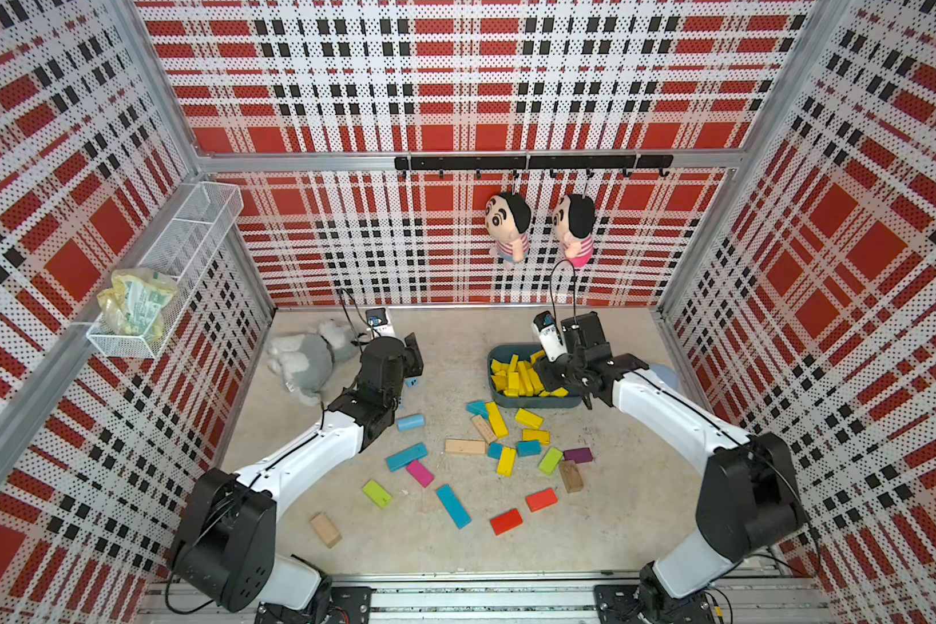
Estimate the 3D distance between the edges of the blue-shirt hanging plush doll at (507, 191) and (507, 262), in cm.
16.3
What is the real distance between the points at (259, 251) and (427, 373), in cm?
55.7
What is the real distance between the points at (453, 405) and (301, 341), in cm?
40.7
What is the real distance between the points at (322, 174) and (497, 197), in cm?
40.2
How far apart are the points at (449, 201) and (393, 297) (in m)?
0.369
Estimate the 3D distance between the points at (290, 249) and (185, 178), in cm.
28.1
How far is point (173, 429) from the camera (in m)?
0.855
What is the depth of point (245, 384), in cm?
112.4
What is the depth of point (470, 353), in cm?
113.7
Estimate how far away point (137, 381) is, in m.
0.759
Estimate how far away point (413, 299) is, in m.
1.287
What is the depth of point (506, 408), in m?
1.015
